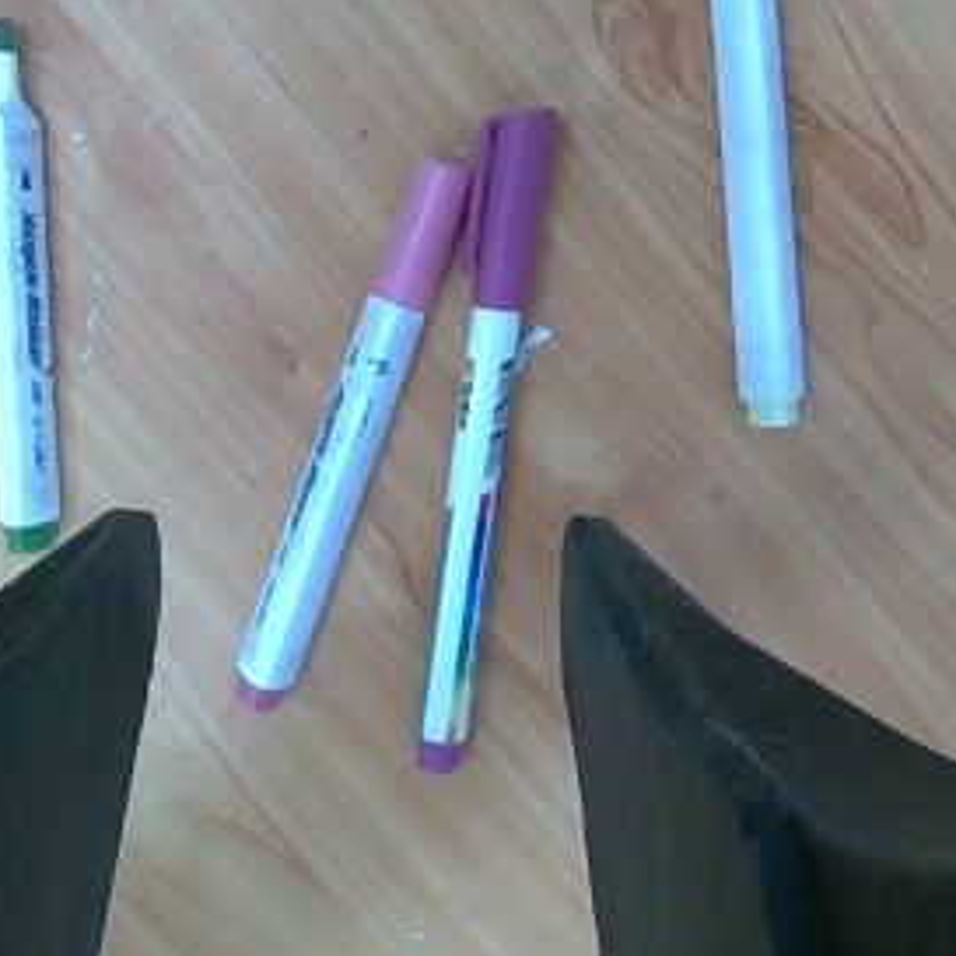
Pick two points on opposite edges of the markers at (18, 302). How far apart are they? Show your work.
Actual span ~ 11.0 cm
Edges: (6, 22), (30, 547)
Span in the image = sqrt((30 - 6)**2 + (547 - 22)**2) = 526 px
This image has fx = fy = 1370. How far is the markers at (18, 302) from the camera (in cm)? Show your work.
Depth = focal length * actual span / span in the image = 1370 * 11.0 / 526 = 28.7 cm
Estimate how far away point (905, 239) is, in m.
0.28
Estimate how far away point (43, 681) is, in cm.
10.5
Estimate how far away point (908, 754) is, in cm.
8.4
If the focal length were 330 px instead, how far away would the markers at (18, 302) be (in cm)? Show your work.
Depth = focal length * actual span / span in the image = 330 * 11.0 / 526 = 6.9 cm
